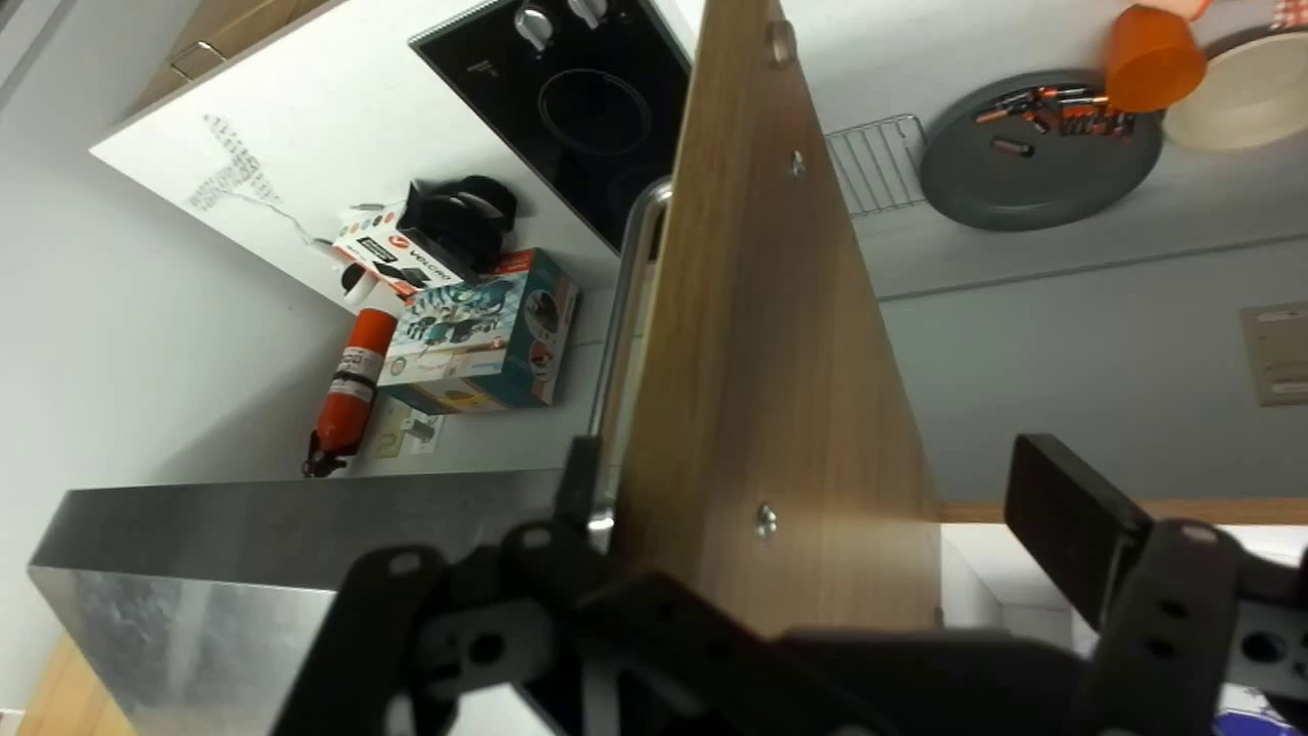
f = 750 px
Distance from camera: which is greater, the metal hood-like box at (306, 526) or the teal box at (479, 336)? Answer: That's the teal box.
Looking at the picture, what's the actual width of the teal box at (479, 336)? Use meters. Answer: 0.228 m or so.
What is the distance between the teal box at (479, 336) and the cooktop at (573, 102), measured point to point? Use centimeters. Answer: Straight line: 46.0 cm.
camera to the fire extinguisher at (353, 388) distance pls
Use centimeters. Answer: Looks like 145.5 cm.
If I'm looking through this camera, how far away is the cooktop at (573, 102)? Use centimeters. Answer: Close to 94.3 cm.
